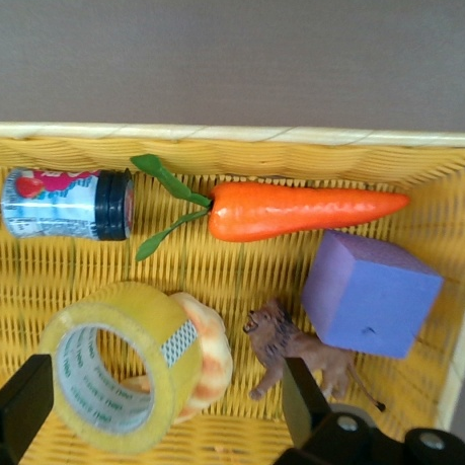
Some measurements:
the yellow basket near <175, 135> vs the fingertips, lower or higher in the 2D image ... higher
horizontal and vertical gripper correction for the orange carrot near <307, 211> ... right 0.086 m; up 0.056 m
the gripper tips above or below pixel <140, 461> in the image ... above
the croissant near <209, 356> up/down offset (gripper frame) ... down 0.056 m
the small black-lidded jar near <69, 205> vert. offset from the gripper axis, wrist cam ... up 0.061 m
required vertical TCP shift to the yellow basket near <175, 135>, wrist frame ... up 0.102 m
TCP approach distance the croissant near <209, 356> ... 0.127 m
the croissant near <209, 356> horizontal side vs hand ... right
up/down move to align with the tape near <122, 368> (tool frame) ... down 0.086 m
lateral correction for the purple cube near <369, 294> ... right
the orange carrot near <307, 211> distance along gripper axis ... 0.107 m
